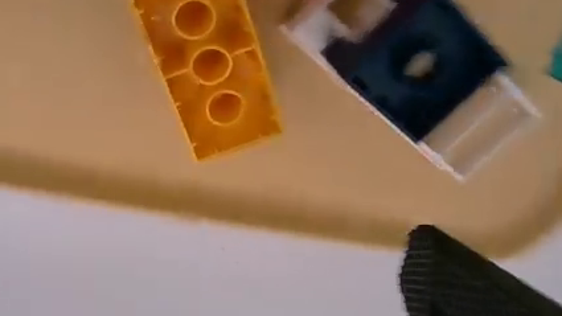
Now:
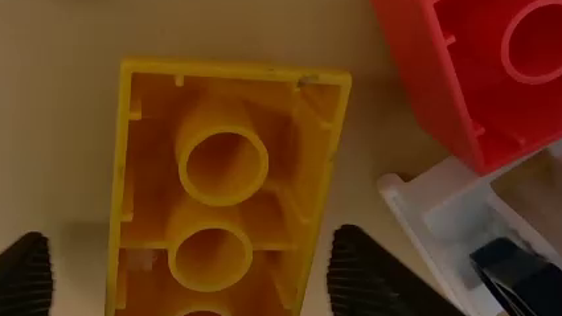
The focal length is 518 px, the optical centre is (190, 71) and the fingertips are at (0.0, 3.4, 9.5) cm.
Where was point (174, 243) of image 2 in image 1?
[190, 64]
